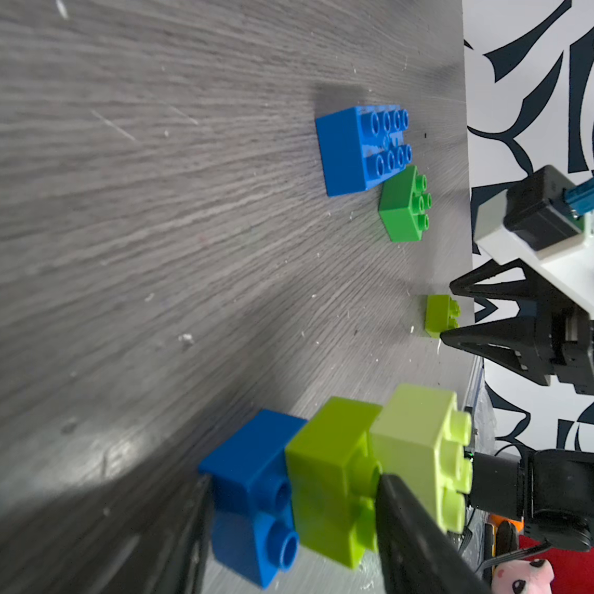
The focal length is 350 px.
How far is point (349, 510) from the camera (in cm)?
8.0
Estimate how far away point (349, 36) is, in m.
0.154
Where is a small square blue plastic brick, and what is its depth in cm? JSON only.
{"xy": [256, 540], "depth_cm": 7.7}
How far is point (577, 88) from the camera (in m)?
0.484
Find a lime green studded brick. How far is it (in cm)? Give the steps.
Position in the image: (332, 469)
Opposite edges: (290, 482), (377, 483)
Apparent span = √((377 − 290)² + (483 − 482)²) = 87 px
Real span ≈ 2.1 cm
Depth = focal length × real span ÷ apparent span = 350 × 2.1 ÷ 87 = 8.4 cm
